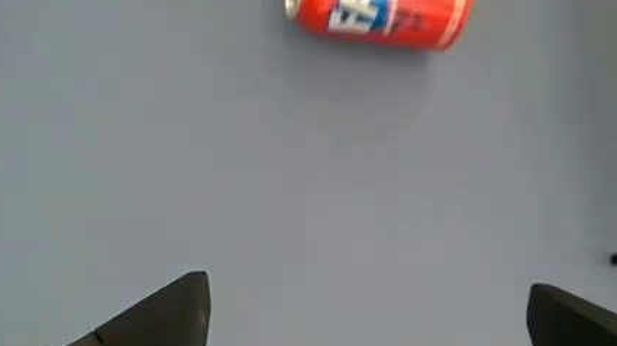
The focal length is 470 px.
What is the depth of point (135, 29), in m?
0.298
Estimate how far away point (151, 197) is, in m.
0.293
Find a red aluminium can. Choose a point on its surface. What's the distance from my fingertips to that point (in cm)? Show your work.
Where the fingertips would meet: at (379, 305), depth ~ 10.9 cm
Red aluminium can: at (384, 3), depth ~ 29.2 cm
Ahead = object depth - fingertip depth = 29.2 - 10.9 = 18.3 cm
Right of the fingertips ~ 2.1 cm
Down from the fingertips ~ -15.6 cm
Straight-line distance = sqrt(ahead**2 + right**2 + down**2) = sqrt(18.3**2 + 2.1**2 + (-15.6)**2) = 24.1 cm
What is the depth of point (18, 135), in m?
0.273
